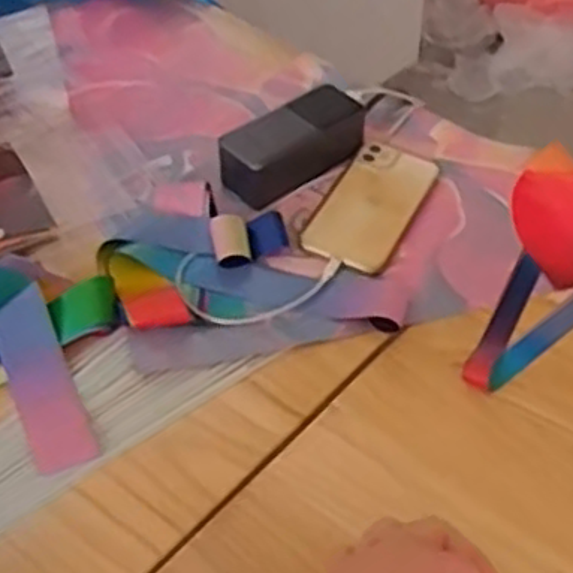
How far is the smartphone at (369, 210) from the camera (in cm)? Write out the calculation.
Edge pixels: (401, 150), (333, 266)
Actual size across the view: about 11.7 cm
Size in pixels = sqrt((401 - 333)^2 + (266 - 150)^2) = 134 px
Focal length: about 900 px
Depth = focal length * actual size / size in pixels = 900 * 11.7 / 134 = 78.6 cm
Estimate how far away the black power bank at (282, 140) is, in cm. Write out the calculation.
Edge pixels: (222, 187), (364, 106)
Actual size across the view: about 14.5 cm
Size in pixels = sqrt((364 - 222)^2 + (187 - 106)^2) = 163 px
Depth = focal length * actual size / size in pixels = 900 * 14.5 / 163 = 80.1 cm
